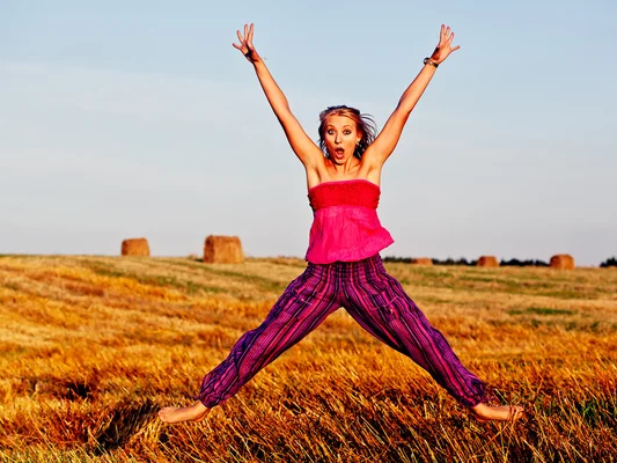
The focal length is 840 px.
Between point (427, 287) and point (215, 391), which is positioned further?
point (427, 287)

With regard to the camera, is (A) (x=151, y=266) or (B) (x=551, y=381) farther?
(A) (x=151, y=266)

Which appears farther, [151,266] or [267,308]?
[151,266]

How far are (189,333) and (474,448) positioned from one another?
1225cm

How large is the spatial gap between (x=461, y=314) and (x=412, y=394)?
44.4 feet

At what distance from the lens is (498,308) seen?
2128cm

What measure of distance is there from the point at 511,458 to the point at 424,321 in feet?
2.62

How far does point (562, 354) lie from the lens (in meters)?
10.8

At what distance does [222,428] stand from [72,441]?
1.33 meters

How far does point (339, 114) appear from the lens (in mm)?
4521

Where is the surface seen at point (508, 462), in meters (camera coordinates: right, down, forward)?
(0.98, 1.13, 4.10)

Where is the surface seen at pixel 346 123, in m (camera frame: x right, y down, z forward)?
(0.20, -0.58, 4.50)

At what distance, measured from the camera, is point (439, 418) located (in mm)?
4791

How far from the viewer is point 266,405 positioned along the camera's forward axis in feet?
19.6

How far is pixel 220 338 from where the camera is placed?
50.0 feet

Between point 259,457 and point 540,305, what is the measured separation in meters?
18.7

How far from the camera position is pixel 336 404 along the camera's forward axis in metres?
5.66

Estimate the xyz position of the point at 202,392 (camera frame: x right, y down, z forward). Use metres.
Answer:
(-0.56, 0.85, 4.45)

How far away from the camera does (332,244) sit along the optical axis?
4.25m

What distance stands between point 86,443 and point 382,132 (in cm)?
285

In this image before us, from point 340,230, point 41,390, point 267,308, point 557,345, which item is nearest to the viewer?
point 340,230

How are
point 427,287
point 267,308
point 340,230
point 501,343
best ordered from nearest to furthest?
point 340,230, point 501,343, point 267,308, point 427,287

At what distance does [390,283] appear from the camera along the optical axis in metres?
4.31
